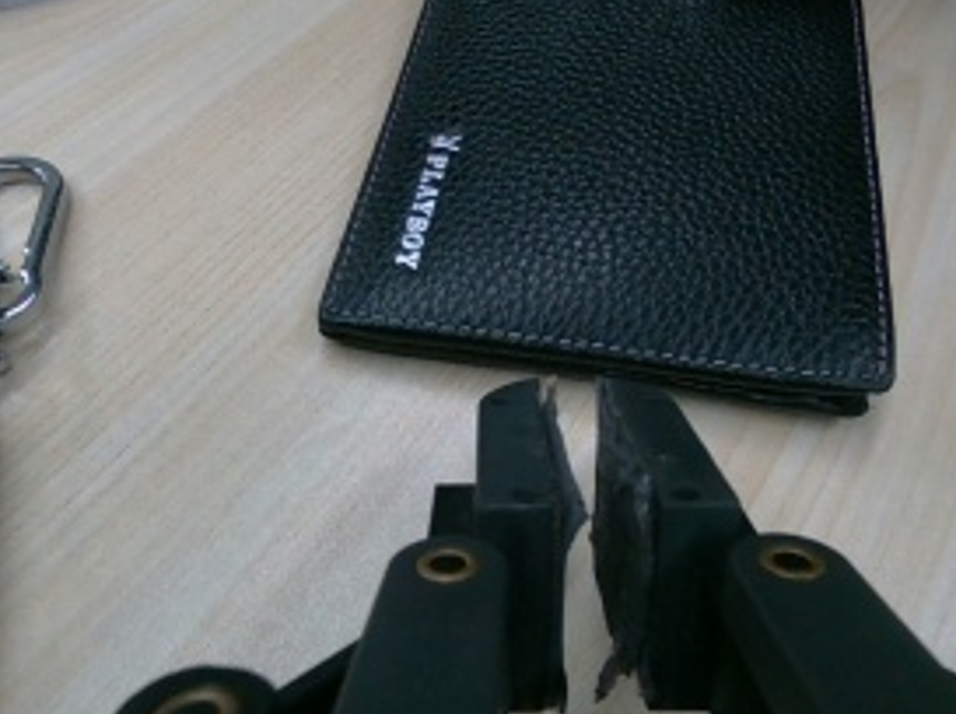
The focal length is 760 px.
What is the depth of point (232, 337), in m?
0.14
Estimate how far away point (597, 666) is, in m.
0.11
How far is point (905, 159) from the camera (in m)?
0.17
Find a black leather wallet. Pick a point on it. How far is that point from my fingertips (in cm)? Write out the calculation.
Where the fingertips would meet: at (580, 432), depth ≈ 11.2 cm
Black leather wallet: at (618, 218), depth ≈ 14.2 cm
Ahead = object depth - fingertip depth = 14.2 - 11.2 = 3.0 cm
Right of the fingertips ≈ 1.0 cm
Down from the fingertips ≈ -3.8 cm
Total distance = √(ahead² + right² + down²) = √(3.0² + 1.0² + (-3.8)²) = 4.9 cm
